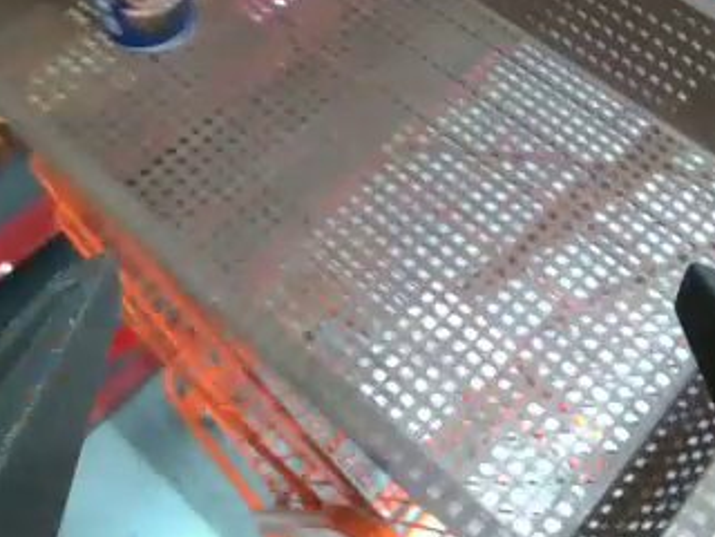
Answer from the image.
[INFO] the spot at (63, 21) compared to the spot at (195, 271), nearer: the spot at (195, 271)
[INFO] the spot at (334, 25) depth: 0.52 m
[INFO] the spot at (459, 280) depth (from camera): 0.45 m
[INFO] the spot at (427, 392)-the spot at (535, 106) closer to camera: the spot at (427, 392)
[INFO] camera range to the spot at (237, 74): 0.50 m
[INFO] real distance the spot at (427, 392) to the spot at (63, 21): 0.35 m
[INFO] measured distance the spot at (535, 106) to the spot at (334, 25): 0.15 m
